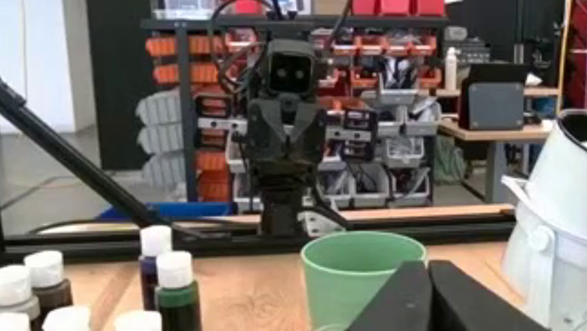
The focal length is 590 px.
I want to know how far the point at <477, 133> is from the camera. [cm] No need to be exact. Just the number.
185
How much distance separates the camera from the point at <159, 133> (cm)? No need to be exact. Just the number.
228
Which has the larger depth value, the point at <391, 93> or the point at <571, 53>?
point at <571, 53>
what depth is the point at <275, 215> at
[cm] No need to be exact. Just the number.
73
